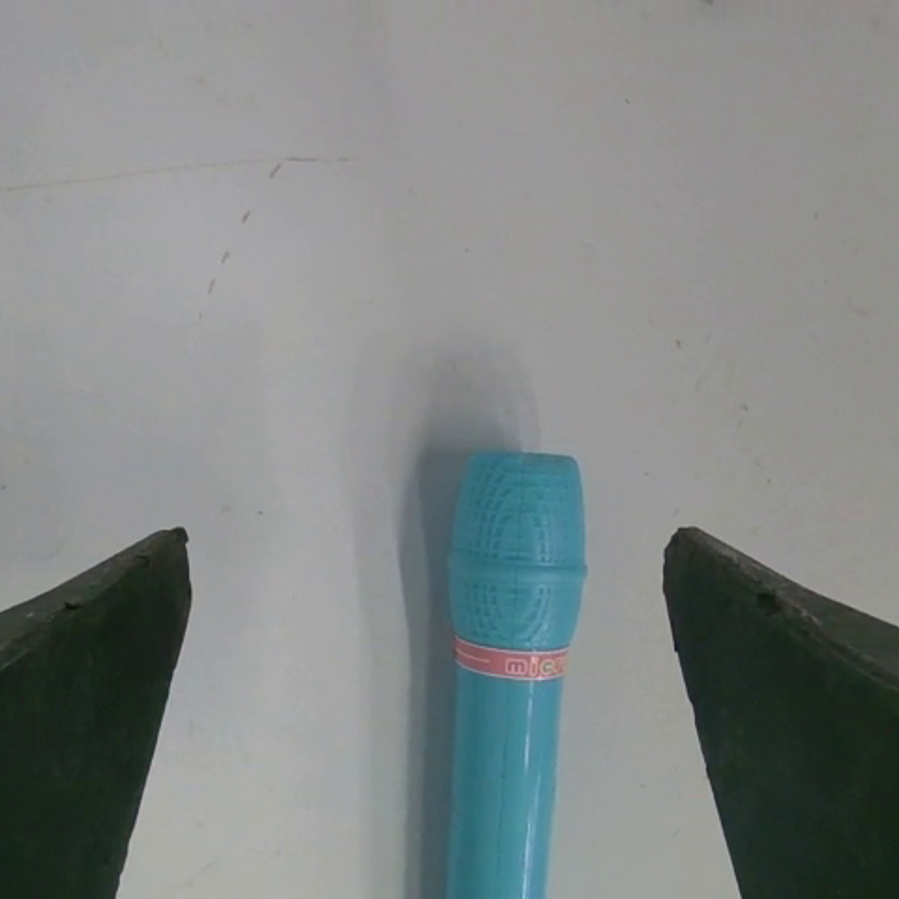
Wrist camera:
The microphone is located 0.101 meters from the end effector's fingertips.
